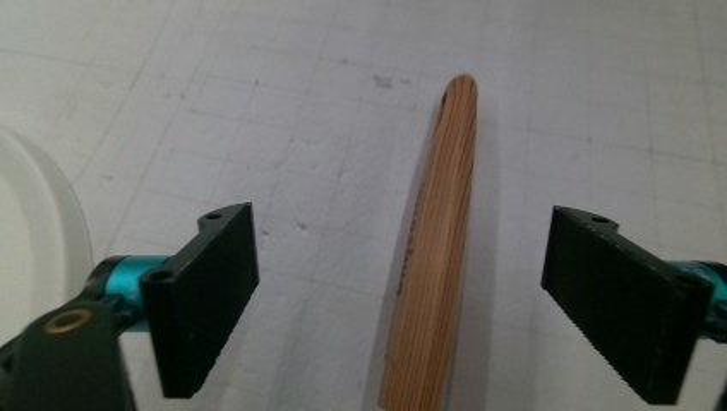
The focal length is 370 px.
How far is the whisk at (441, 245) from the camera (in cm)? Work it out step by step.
Physical size ≈ 1.8 cm
Opposite edges: (408, 239), (464, 249)
Size in the image = √((464 - 408)² + (249 - 239)²) = 57 px
Distance from the camera = focal length · physical size / size in the image = 370 · 1.8 / 57 = 11.7 cm
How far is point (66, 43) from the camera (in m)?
0.18
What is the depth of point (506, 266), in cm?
13.1
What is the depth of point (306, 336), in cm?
12.3
